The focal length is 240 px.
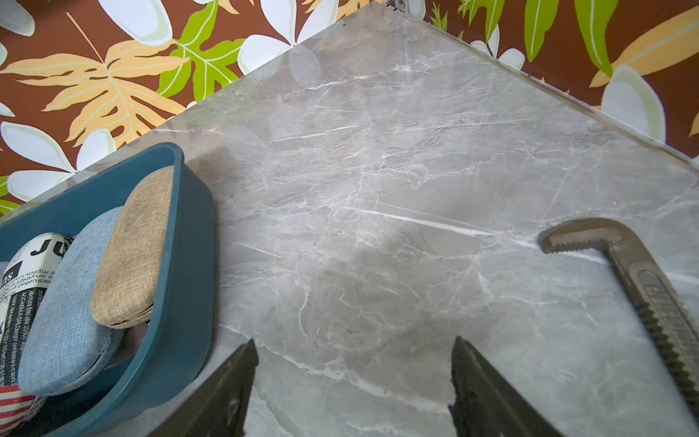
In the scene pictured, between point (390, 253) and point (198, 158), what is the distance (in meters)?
0.329

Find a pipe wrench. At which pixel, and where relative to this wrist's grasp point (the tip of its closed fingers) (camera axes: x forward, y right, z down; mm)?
(624, 272), offset (60, 174, -19)

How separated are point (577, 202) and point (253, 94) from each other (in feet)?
1.501

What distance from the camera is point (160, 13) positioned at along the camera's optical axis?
0.397 m

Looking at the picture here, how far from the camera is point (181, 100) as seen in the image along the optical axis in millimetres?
489

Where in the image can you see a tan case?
(132, 250)

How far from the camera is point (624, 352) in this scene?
0.143 metres

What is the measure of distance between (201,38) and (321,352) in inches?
20.68

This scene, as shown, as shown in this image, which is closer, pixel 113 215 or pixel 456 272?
pixel 456 272

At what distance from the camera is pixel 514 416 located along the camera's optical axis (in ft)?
0.200

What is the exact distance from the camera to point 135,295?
174 millimetres

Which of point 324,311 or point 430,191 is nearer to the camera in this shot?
point 324,311

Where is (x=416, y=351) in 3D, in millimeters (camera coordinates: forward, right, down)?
(173, 48, 88)

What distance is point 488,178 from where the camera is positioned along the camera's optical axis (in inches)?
8.76

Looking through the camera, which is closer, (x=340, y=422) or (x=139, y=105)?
(x=340, y=422)

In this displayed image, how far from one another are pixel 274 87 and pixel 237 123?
8.8cm

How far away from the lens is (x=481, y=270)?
7.36 inches

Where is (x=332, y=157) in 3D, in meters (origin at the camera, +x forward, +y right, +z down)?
(0.294, -0.018, -0.068)

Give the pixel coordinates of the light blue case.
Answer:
(64,322)

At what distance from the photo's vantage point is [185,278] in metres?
0.192
